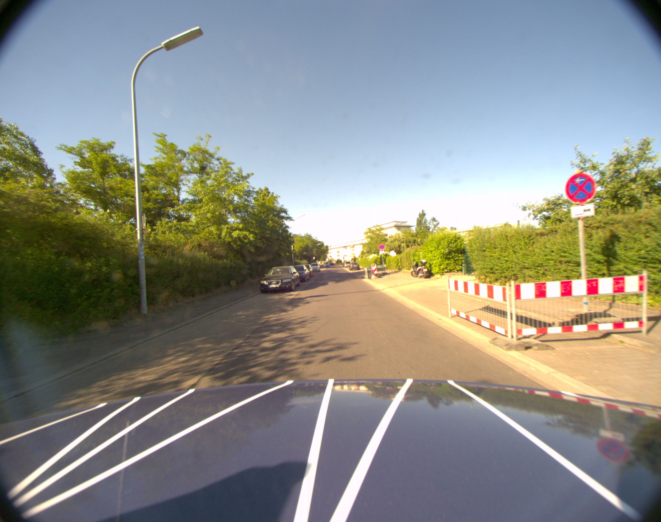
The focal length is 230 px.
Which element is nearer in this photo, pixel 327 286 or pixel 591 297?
pixel 591 297

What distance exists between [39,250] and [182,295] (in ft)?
15.6

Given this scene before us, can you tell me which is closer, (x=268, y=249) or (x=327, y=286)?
(x=327, y=286)

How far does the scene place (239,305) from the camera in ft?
33.6

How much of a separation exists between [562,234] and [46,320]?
13.2 m

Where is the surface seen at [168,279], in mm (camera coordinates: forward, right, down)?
(8811, -6187, 610)

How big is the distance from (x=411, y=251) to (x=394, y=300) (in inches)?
410

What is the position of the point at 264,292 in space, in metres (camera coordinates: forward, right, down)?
(12.94, -3.75, 1.63)

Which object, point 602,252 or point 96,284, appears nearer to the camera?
point 602,252

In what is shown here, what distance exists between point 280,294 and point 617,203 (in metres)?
13.5

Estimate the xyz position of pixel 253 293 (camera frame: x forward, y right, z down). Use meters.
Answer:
(13.72, -4.62, 1.78)

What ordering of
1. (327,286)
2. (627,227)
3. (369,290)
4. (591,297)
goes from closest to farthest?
1. (591,297)
2. (627,227)
3. (369,290)
4. (327,286)

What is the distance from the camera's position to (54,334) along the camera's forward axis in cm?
518

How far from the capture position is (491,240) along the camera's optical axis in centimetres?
959

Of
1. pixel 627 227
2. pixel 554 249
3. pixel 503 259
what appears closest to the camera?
pixel 627 227

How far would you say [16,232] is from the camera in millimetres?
5479

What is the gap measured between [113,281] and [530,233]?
13.0 meters

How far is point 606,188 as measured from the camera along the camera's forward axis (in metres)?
6.86

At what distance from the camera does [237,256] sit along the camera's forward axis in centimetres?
1574

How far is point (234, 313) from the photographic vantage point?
8.46 metres

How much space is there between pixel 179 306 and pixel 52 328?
13.7ft

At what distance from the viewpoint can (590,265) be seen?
593cm

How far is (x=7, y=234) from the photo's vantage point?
16.0 feet
